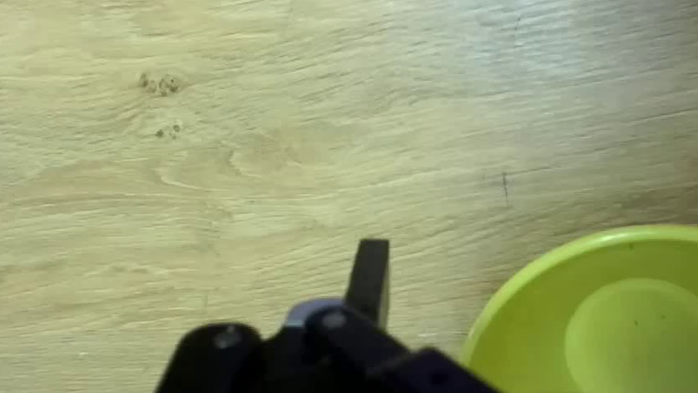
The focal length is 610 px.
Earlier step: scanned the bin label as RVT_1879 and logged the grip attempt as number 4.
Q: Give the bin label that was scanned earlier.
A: RVT_1879
Q: How much larger is the depth of the counter at column 180, row 208 than that of point column 396, row 28? No need to be exact. Tell me briefly.
A: by 8 centimeters
Q: For my depth test, please say which of point column 595, row 69 and point column 277, row 298 is the farther object. Tell me briefly.
A: My answer is point column 277, row 298.
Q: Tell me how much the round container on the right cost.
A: Can't tell from the photo.
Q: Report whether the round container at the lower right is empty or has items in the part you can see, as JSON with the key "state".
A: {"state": "empty"}
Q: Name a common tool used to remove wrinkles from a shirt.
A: A clothes iron
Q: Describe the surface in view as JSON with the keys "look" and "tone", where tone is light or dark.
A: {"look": "wood grain", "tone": "light"}
